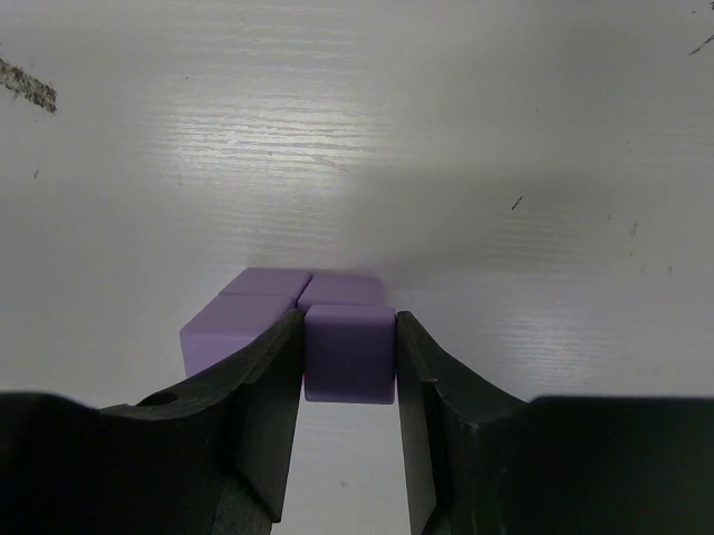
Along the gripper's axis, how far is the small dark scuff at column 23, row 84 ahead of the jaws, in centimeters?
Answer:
8.7 cm
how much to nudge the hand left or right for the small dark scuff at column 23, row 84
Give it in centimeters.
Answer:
Left: 13.4 cm
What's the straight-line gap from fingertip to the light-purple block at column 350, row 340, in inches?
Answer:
0.4 in
